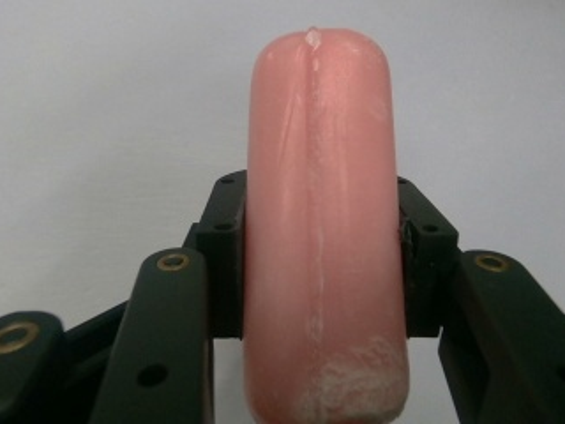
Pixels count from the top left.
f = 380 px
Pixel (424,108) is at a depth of 18.0 centimeters.
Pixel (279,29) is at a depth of 18.5 centimeters.
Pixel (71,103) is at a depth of 16.4 centimeters.
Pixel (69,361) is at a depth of 6.3 centimeters.
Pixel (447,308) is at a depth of 7.9 centimeters.
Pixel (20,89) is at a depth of 16.4 centimeters.
